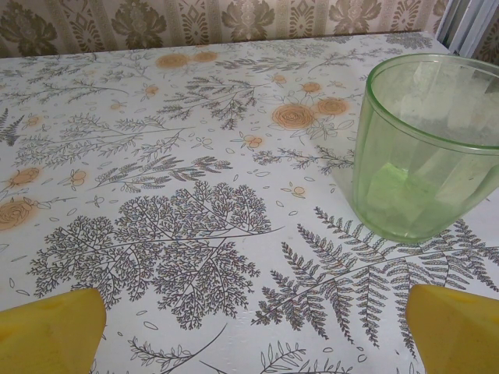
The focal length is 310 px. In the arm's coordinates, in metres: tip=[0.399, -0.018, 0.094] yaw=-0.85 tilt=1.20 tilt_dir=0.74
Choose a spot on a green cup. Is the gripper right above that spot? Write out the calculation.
Green cup: at (425, 148)
Spot straight below the gripper: (260, 368)
Error right in the picture ≈ 0.073 m
Error up in the picture ≈ 0.062 m
Picture right, in the arm's axes = (cos(yaw), sin(yaw)) = (cos(-0.85), sin(-0.85)) = (0.660, -0.751)
Picture up, in the arm's axes = (-sin(yaw), cos(yaw)) = (0.751, 0.660)
Move = error right × picture right + error up × picture up = 0.073 × (0.660, -0.751) + 0.062 × (0.751, 0.660) = (0.095, -0.014) m
New position = tip + move = (0.399, -0.018) + (0.095, -0.014) = (0.494, -0.032) m
Length of the move = √(0.095² + (-0.014)²) = 0.096 m
Lined up (within 0.02 m)? 0.096 ≥ 0.02, so no
